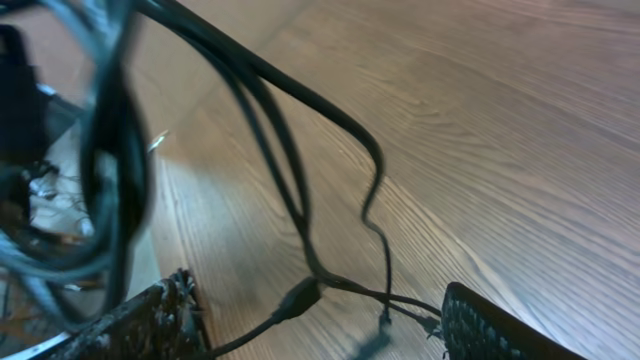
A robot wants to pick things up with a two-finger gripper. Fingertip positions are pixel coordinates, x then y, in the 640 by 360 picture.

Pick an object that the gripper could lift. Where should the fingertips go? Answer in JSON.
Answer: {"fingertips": [[291, 183], [309, 174]]}

